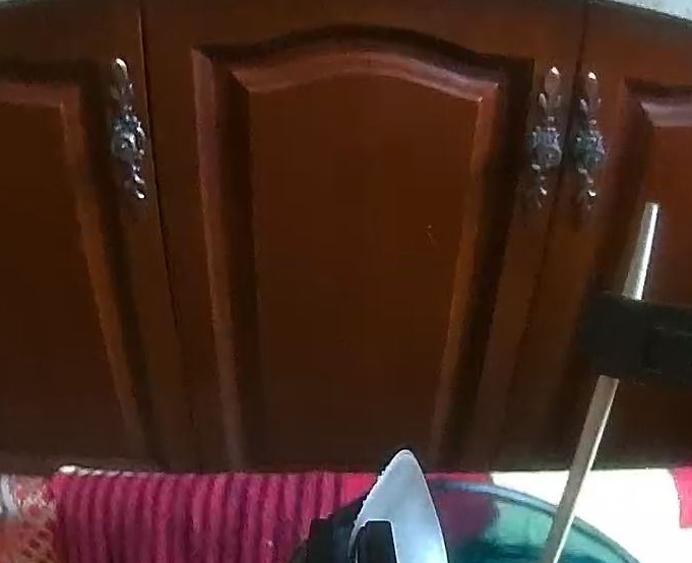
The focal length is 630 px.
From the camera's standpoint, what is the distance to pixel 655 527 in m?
0.251

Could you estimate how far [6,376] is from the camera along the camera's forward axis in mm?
724

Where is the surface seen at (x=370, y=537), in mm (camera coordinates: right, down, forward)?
(4, 46, 106)

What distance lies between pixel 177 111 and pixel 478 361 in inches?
17.01

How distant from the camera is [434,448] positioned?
2.607 ft

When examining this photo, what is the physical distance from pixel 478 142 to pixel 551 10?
5.86 inches

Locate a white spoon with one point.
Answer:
[404, 529]

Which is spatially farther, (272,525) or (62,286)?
(62,286)

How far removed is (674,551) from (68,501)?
0.936 ft

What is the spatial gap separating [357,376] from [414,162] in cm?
27.0

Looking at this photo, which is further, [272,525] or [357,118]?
[357,118]

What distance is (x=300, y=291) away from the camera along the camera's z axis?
0.672 metres

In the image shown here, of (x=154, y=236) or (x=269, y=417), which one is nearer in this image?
(x=154, y=236)

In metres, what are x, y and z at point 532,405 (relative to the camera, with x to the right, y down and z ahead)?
(0.236, 0.152, 0.755)

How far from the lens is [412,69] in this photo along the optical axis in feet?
1.804

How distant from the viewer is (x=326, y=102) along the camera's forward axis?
56.5 cm

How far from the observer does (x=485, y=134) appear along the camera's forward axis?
1.905 feet

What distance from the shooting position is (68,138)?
572 millimetres
